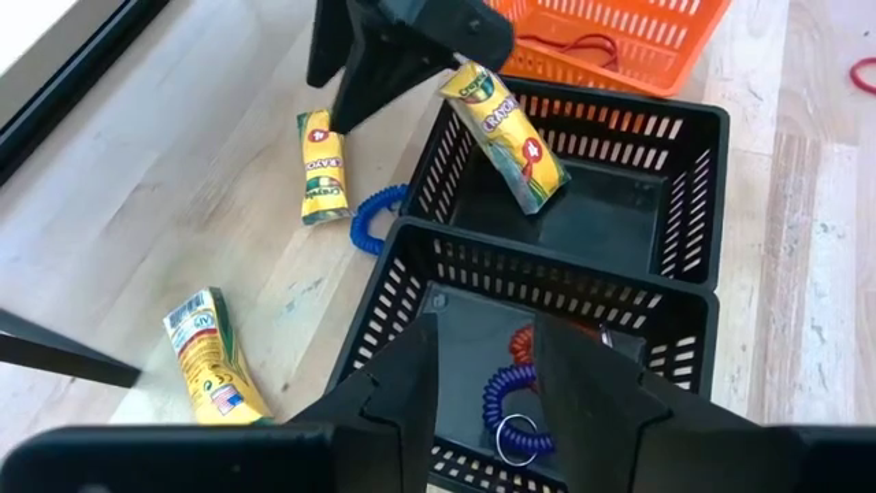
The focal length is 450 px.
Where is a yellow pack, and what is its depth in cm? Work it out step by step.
Location: (482, 100)
Opposite edges: (483, 150), (528, 118)
Span in pixels = √((528 - 483)² + (150 - 118)²) = 55 px
Real span ≈ 3.1 cm
Depth = focal length · real span / span in pixels = 450 · 3.1 / 55 = 25.4 cm
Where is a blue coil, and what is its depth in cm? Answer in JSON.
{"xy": [366, 241], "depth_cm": 28.2}
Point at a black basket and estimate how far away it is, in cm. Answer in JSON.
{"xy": [475, 278], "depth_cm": 24.9}
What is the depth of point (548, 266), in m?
0.216
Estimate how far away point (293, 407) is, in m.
0.250
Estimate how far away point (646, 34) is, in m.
0.328
